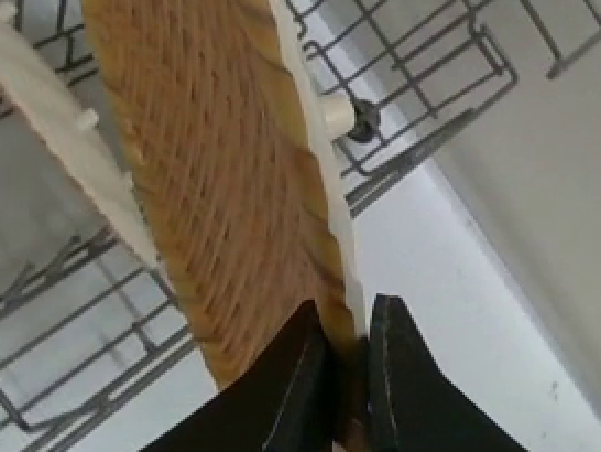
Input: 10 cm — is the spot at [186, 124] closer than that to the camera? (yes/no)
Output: no
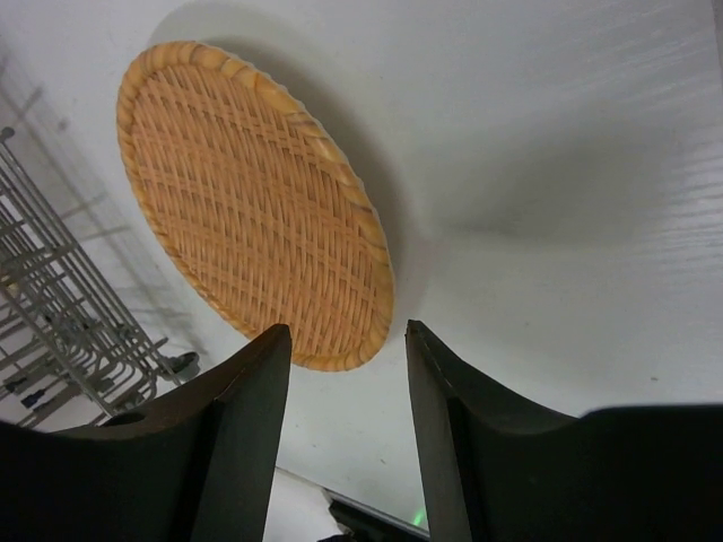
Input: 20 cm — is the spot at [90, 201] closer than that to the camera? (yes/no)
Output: no
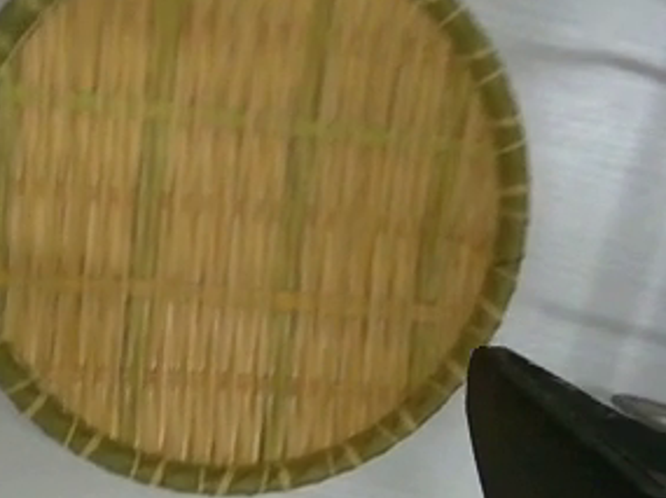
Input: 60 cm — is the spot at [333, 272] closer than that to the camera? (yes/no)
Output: yes
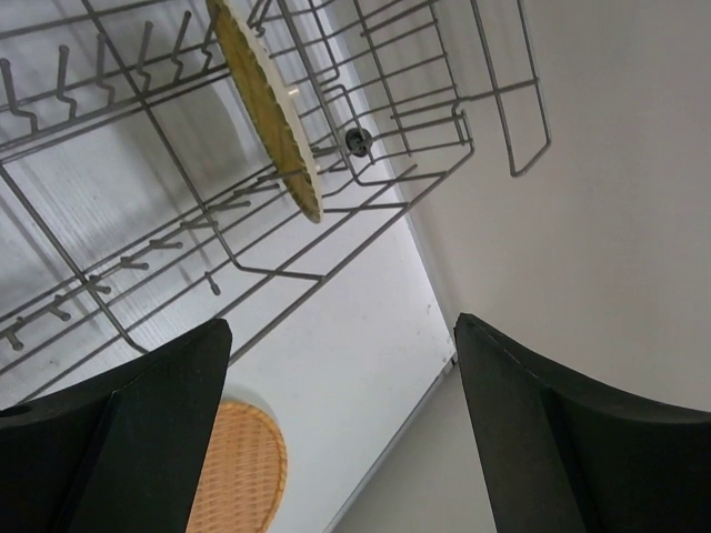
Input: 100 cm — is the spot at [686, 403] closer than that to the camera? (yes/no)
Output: yes
